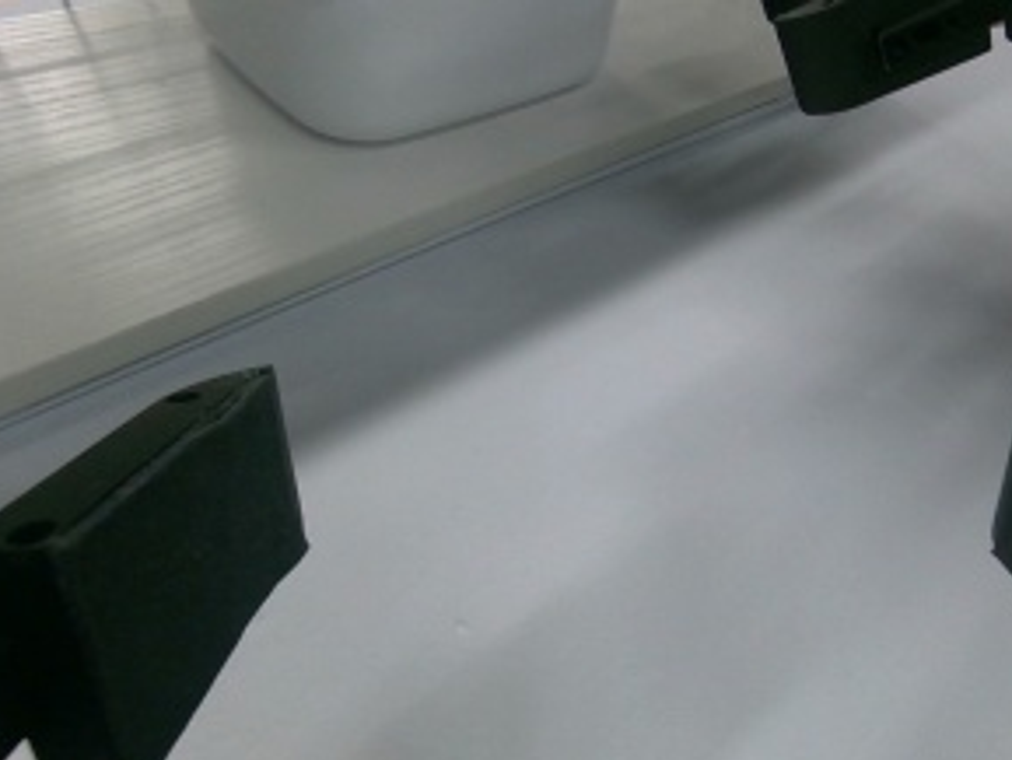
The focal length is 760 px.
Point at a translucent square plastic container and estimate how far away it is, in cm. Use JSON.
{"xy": [379, 68], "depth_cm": 20.0}
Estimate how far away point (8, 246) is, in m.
0.179
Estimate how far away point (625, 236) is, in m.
0.241
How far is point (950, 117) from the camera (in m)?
0.325
